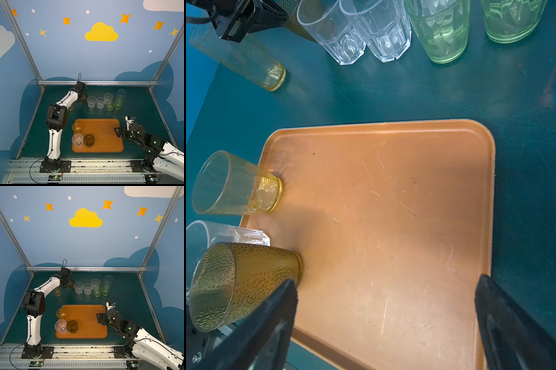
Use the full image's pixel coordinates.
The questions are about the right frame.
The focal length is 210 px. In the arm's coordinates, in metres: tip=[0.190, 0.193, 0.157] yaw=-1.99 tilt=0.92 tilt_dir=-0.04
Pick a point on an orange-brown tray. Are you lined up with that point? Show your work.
Orange-brown tray: at (387, 198)
Spot straight below the gripper: (438, 269)
Gap right in the picture ≈ -0.055 m
Gap up in the picture ≈ 0.076 m
Picture right, in the arm's axes = (cos(yaw), sin(yaw)) = (cos(-1.99), sin(-1.99)) = (-0.407, -0.913)
Picture up, in the arm's axes = (-sin(yaw), cos(yaw)) = (0.913, -0.407)
Move = gap right × picture right + gap up × picture up = -0.055 × (-0.407, -0.913) + 0.076 × (0.913, -0.407) = (0.092, 0.019) m
Goal = tip + move = (0.190, 0.193) + (0.092, 0.019) = (0.282, 0.212) m
Length of the move = √(0.092² + 0.019²) = 0.094 m
Lined up (within 0.02 m)? 0.094 ≥ 0.02, so no
